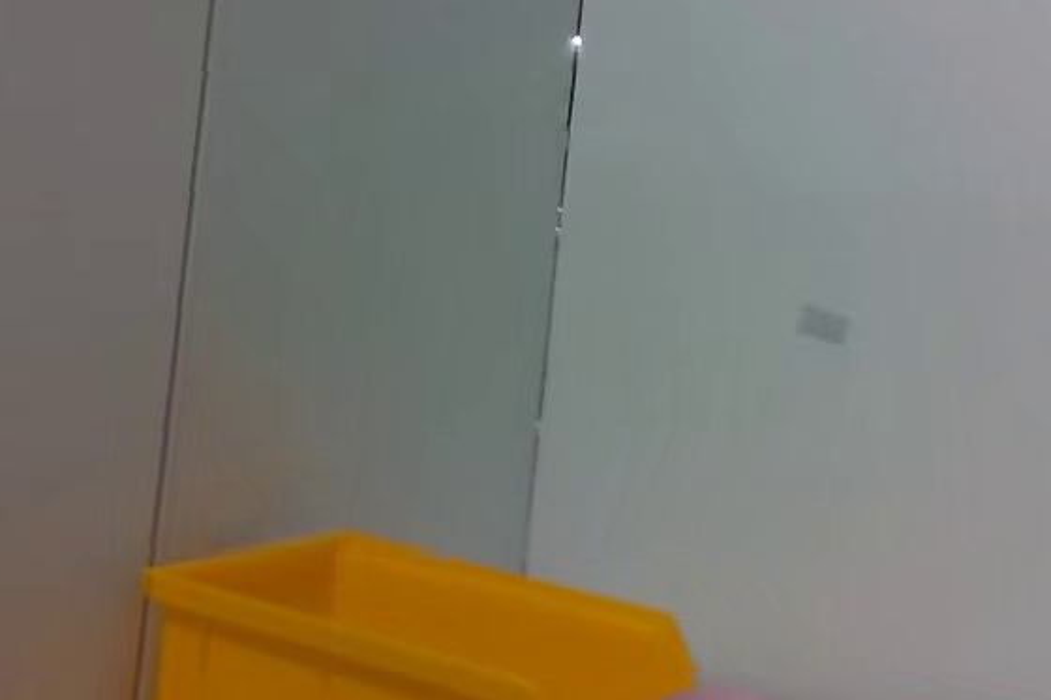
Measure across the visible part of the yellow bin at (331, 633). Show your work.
Actual span ≈ 21.8 cm
Opposite edges: (164, 632), (678, 632)
Span in the image = 678 − 164 = 514 px
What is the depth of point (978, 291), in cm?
74.4
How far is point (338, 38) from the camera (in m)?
0.609
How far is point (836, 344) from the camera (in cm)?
78.0
